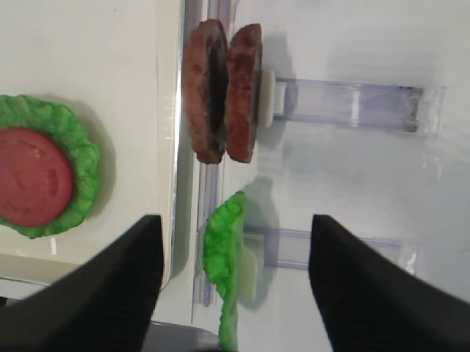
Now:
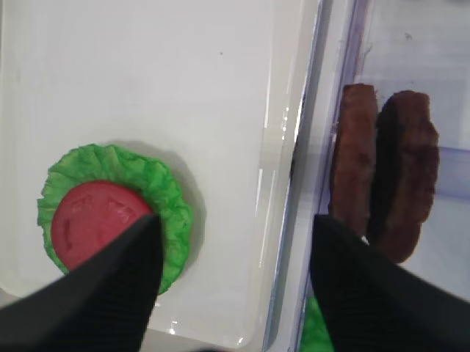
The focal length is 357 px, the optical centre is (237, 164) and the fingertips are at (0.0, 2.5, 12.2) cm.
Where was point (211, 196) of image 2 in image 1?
[119, 139]
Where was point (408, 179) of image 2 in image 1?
[231, 81]
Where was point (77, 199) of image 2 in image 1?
out of view
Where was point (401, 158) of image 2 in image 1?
[226, 67]
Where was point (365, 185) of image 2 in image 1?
[199, 89]
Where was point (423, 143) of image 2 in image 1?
[240, 52]
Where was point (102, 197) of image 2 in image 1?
[15, 141]
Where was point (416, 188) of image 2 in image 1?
[236, 88]
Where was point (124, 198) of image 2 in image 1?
[36, 140]
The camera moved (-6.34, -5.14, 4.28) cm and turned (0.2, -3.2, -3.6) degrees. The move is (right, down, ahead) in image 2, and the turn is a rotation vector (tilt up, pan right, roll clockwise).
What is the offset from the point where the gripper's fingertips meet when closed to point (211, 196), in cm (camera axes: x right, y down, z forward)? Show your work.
In image 1: (119, 139)
Lens distortion: small
With the camera's turn undone = (119, 139) rotated by (-0.2, 3.2, 3.6) degrees = (142, 134)
Shift in x = 142 - 211 = -69 px
Pixels from centre = 142 - 237 = -95 px
Depth = (focal length * move right - pixels from centre * move ahead) / shift = (357 * (-6.34) - (-95) * 4.28) / (-69) = (-2263.38 - (-406.6)) / (-69) = -1856.78 / (-69) = 26.9 cm
Right of the camera = (x - centre x) * depth / focal length = (211 - 237) * 26.9 / 357 = -2.0 cm
Down from the camera = (y - centre y) * depth / focal length = (196 - 164) * 26.9 / 357 = 2.4 cm
From the fingertips = (right, down, depth) - fingertips = (-2.0, 2.4, 26.9) - (0.0, 2.5, 12.2) = (-2.0, -0.1, 14.7) cm
Would the fingertips close on that exact spot? no
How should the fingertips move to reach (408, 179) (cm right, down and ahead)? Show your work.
In image 1: (231, 81)
Lens distortion: small
With the camera's turn undone = (231, 81) rotated by (-0.2, 3.2, 3.6) degrees = (256, 83)
Shift in x = 256 - 408 = -152 px
Pixels from centre = 256 - 237 = 19 px
Depth = (focal length * move right - pixels from centre * move ahead) / shift = (357 * (-6.34) - 19 * 4.28) / (-152) = (-2263.38 - 81.32) / (-152) = -2344.7 / (-152) = 15.4 cm
Right of the camera = (x - centre x) * depth / focal length = (408 - 237) * 15.4 / 357 = 7.4 cm
Down from the camera = (y - centre y) * depth / focal length = (179 - 164) * 15.4 / 357 = 0.6 cm
From the fingertips = (right, down, depth) - fingertips = (7.4, 0.6, 15.4) - (0.0, 2.5, 12.2) = (7.4, -1.9, 3.2) cm
Would the fingertips close on that exact spot? no
